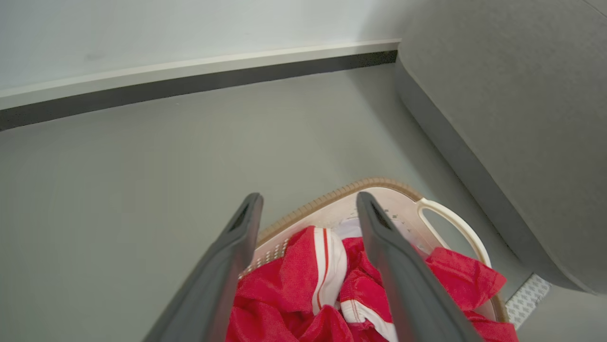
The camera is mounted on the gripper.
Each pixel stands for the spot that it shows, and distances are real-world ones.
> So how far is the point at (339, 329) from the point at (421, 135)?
49.2 cm
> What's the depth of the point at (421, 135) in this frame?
55.6 cm
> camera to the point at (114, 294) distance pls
29.3 cm
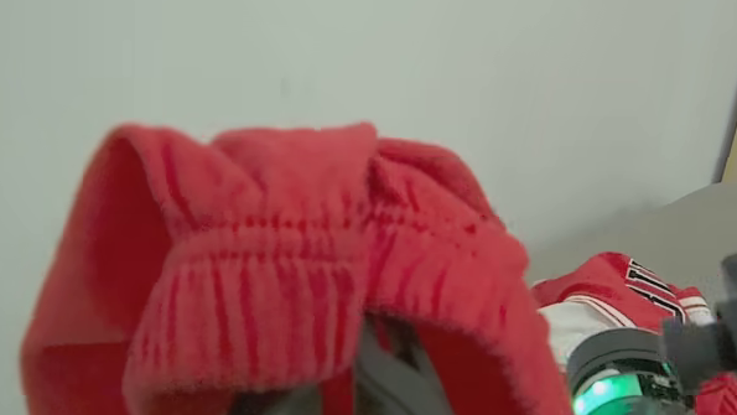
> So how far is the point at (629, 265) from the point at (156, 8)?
53.3 cm
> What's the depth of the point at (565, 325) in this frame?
55.9 cm
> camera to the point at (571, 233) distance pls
117.0 cm
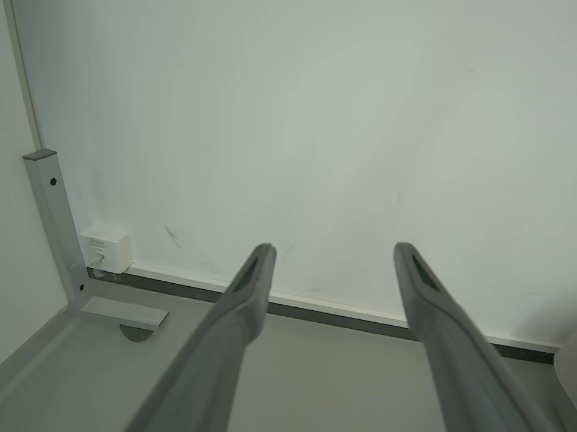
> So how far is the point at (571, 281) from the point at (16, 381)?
111.7 cm
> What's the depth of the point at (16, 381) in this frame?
53.2 cm
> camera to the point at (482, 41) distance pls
41.9 cm
